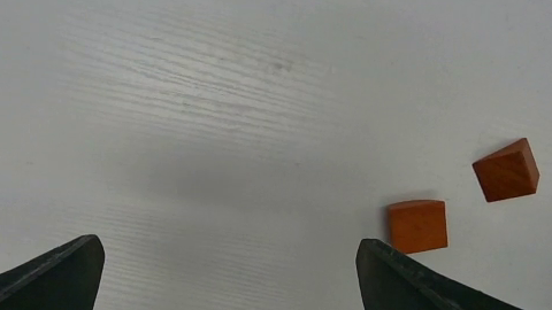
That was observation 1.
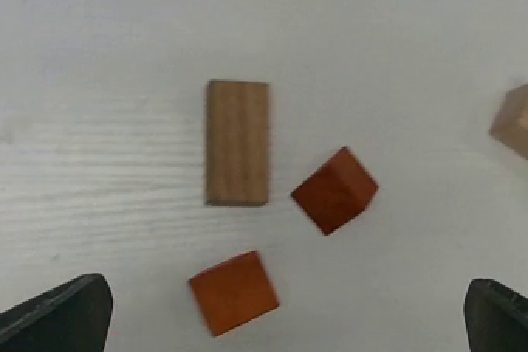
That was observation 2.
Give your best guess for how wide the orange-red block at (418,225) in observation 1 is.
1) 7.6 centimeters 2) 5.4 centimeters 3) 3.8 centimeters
3)
